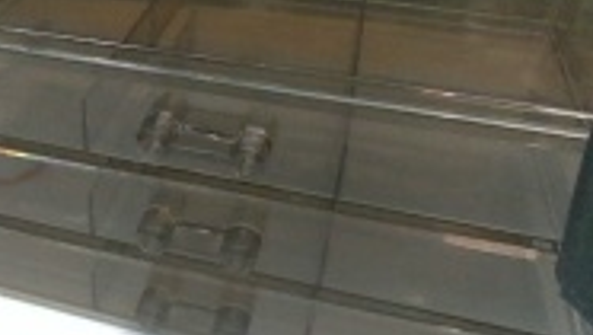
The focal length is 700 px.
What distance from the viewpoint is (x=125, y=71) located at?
6.99 inches

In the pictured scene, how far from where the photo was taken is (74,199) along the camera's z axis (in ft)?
0.679

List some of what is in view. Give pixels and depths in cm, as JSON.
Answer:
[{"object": "top drawer handle", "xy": [205, 132], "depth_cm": 18.6}]

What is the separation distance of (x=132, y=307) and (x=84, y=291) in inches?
0.68

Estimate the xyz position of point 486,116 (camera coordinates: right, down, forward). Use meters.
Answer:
(0.043, -0.012, 0.174)

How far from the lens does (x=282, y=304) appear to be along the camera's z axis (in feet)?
0.719

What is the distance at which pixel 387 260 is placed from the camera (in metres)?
0.204

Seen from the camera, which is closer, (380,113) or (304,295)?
(380,113)

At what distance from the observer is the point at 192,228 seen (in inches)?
8.10

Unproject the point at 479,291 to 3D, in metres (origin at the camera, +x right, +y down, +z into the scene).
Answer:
(0.048, 0.033, 0.206)

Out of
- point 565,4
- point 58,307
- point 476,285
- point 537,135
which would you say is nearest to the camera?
point 537,135

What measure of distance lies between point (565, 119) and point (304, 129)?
60 mm

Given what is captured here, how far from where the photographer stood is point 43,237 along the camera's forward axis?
217mm

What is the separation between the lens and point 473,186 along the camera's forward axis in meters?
0.186

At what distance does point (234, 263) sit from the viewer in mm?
210

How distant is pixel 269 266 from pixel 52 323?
82 mm

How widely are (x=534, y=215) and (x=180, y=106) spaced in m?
0.093

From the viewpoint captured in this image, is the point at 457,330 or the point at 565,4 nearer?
the point at 457,330
